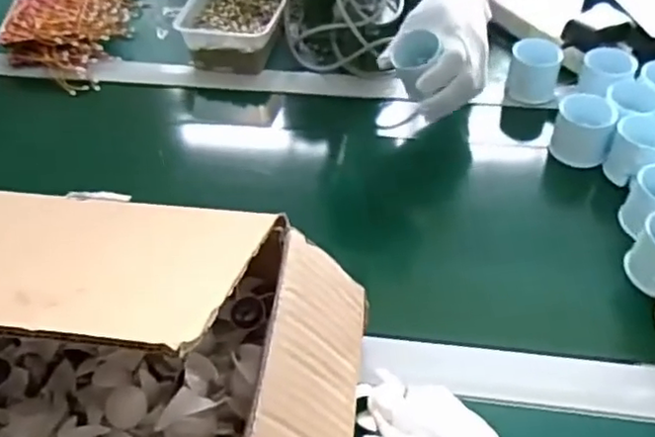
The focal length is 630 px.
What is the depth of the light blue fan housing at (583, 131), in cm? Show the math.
Endpoints: (593, 94), (575, 168)
True size ≈ 7.7 cm
Size in pixels = √((593 − 575)² + (168 − 94)²) = 76 px
Distance from the camera = focal length × true size / size in pixels = 630 × 7.7 / 76 = 63.8 cm
